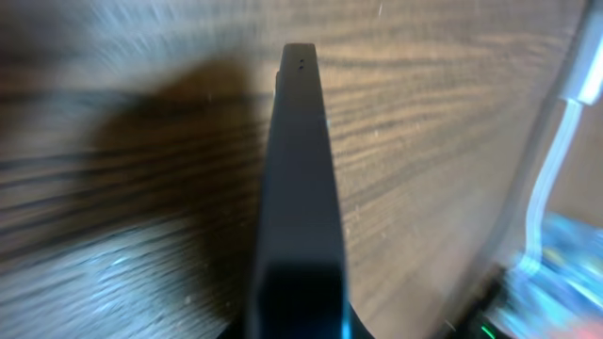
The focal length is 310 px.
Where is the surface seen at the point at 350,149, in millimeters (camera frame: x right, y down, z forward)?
(23, -10, 147)

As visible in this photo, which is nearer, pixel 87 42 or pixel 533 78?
pixel 87 42

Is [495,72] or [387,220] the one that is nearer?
[387,220]

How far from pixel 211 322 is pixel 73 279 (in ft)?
0.189

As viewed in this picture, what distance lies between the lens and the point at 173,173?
94 mm

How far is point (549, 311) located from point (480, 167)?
92.8 cm

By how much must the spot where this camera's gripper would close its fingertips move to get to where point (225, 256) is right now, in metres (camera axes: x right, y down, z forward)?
(-0.029, 0.000, 0.023)

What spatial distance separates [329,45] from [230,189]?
0.218 ft

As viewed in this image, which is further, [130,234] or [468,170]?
[468,170]

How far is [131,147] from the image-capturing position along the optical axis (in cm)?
8.4

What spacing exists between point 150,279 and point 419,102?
0.157 m

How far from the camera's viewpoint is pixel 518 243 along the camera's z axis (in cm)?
54.8

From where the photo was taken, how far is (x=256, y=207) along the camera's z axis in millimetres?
121

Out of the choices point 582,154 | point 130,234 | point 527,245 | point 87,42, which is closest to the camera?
point 87,42

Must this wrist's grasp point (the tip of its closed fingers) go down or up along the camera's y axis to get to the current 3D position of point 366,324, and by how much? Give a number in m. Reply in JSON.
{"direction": "down", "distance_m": 0.082}

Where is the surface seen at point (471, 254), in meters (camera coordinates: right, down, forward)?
(0.201, 0.101, 0.361)

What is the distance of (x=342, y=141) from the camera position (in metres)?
0.142

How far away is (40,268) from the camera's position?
0.080 metres

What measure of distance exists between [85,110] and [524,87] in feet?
1.135

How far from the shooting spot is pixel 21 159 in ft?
0.230

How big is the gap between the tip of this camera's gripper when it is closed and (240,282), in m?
0.044

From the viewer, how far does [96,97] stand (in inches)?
2.97

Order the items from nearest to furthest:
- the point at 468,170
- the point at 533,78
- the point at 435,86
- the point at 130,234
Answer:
the point at 130,234
the point at 435,86
the point at 468,170
the point at 533,78

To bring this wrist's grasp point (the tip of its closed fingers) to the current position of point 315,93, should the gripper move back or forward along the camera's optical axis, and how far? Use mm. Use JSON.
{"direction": "back", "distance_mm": 17}

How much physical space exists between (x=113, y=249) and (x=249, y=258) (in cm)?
5.2

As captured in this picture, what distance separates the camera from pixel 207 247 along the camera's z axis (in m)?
0.112

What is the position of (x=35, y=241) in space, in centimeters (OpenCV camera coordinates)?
(-6.8, 1.8, 7.7)
